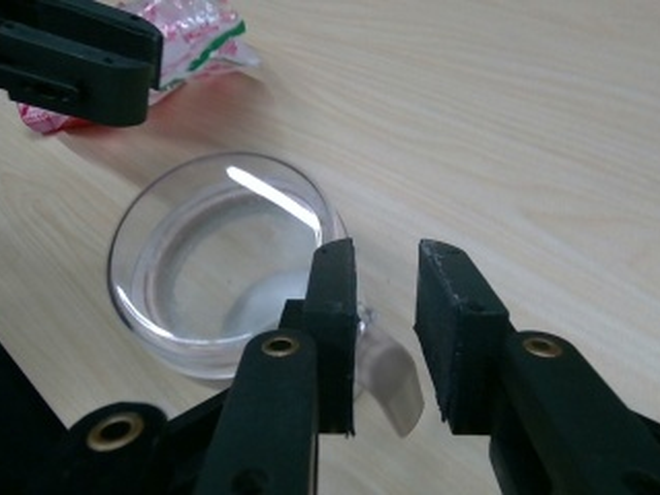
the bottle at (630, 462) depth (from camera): Not visible
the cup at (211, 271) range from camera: 270 mm
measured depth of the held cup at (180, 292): No held cup in this image
